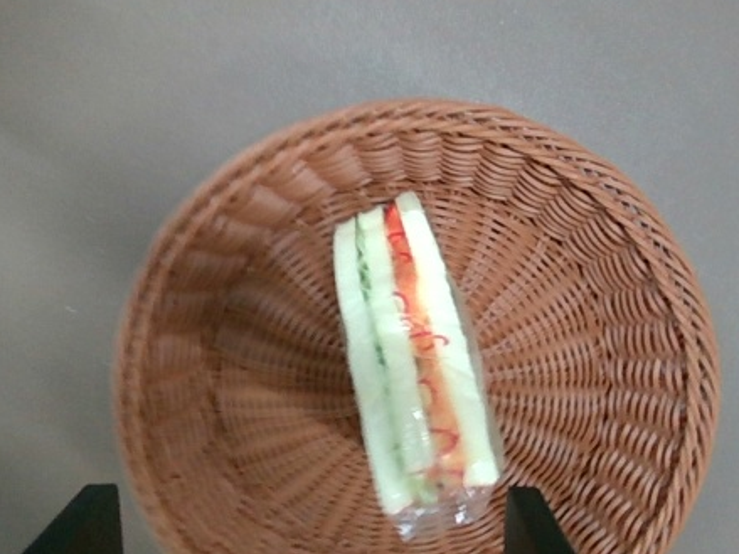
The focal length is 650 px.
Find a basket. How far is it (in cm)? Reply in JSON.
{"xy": [239, 436], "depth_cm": 36.6}
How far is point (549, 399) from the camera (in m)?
0.358
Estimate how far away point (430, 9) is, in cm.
34.4
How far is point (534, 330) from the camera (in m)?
0.352
